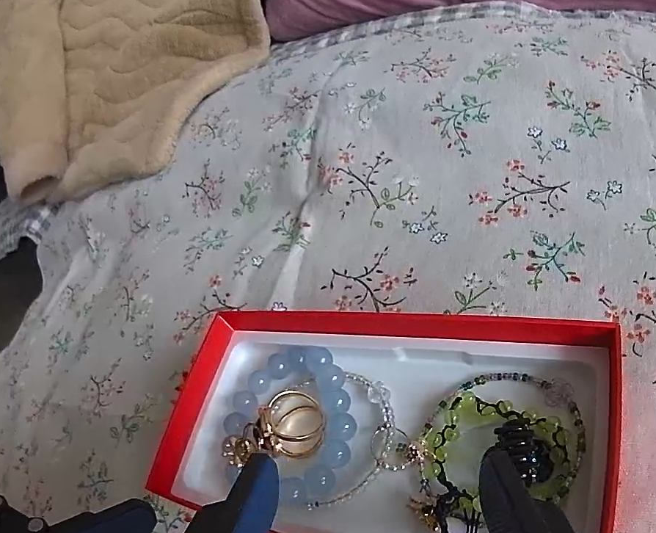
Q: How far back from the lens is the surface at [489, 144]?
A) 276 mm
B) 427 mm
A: A) 276 mm
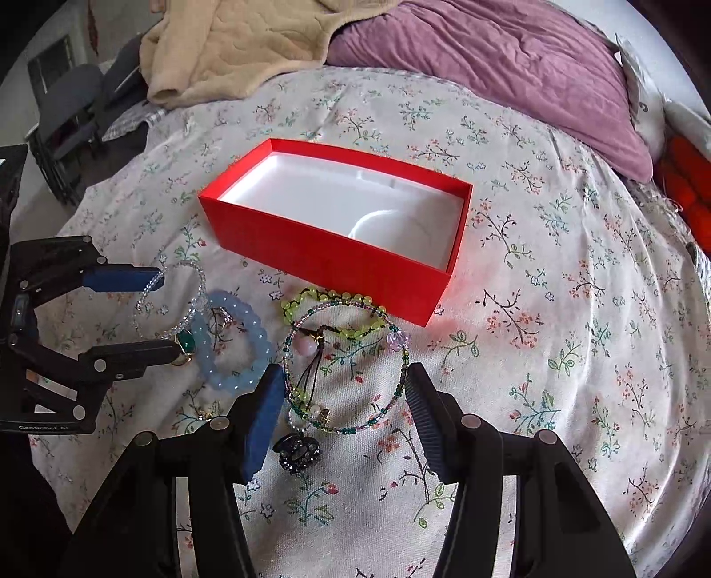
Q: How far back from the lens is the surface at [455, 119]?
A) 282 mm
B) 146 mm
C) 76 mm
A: A) 282 mm
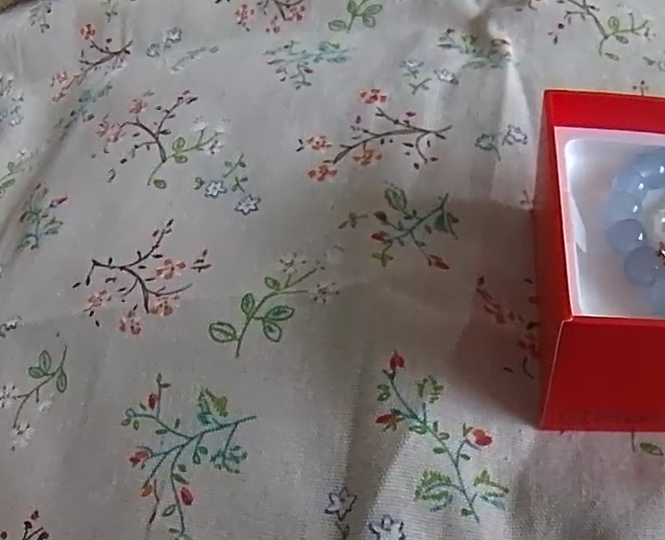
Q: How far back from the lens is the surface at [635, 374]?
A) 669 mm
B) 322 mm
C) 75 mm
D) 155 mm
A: D) 155 mm
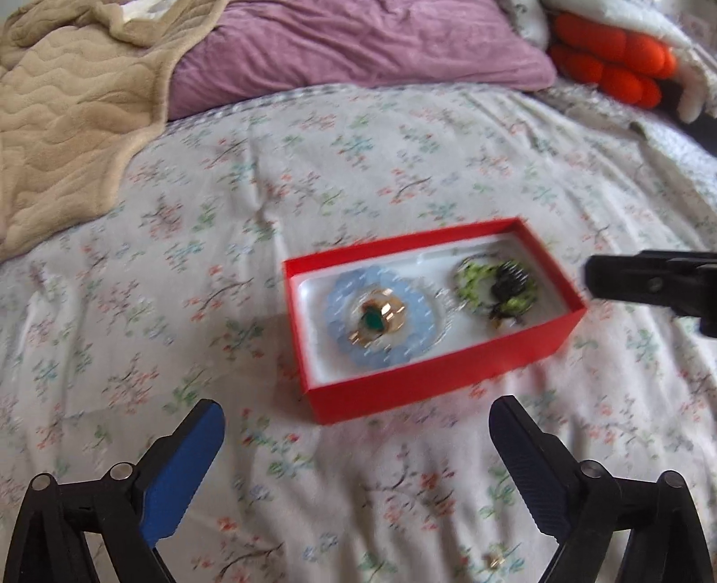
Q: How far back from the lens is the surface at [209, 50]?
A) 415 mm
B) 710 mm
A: A) 415 mm
